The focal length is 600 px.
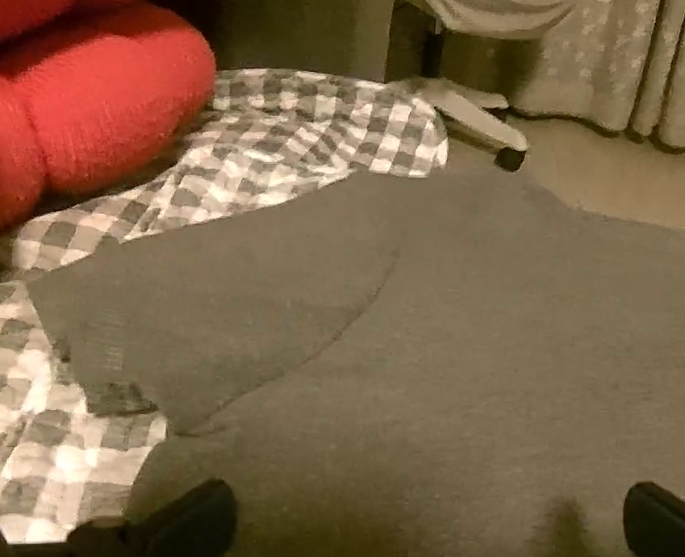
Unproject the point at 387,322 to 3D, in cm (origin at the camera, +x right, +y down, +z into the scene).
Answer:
(1.8, 1.8, 24.1)

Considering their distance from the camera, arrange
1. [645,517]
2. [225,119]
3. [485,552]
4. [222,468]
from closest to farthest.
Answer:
[645,517] < [485,552] < [222,468] < [225,119]

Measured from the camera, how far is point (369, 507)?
176 millimetres

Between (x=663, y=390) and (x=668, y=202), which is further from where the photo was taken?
(x=668, y=202)

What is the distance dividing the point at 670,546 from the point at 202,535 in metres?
0.099

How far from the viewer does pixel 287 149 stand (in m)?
0.459

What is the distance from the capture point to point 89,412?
20.9 centimetres

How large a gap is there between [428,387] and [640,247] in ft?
0.575

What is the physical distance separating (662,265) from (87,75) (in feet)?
1.199

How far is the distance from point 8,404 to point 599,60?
1.794 m

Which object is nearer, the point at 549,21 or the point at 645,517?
the point at 645,517

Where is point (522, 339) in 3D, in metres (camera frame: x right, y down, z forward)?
(0.073, 0.024, 0.239)

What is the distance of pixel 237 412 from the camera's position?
0.663ft

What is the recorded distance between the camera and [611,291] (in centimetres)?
27.2

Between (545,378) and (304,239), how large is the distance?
0.397 feet

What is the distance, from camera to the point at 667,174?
1512 mm

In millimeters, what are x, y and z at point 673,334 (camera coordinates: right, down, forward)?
(151, 23, 247)

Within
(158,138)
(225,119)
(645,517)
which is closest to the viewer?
(645,517)

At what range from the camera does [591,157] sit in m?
1.539

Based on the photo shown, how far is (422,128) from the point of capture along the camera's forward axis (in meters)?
0.539

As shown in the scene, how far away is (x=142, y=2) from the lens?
0.428 metres

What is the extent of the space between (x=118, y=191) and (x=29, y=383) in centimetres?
16.7

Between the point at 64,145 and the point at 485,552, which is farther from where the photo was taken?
the point at 64,145
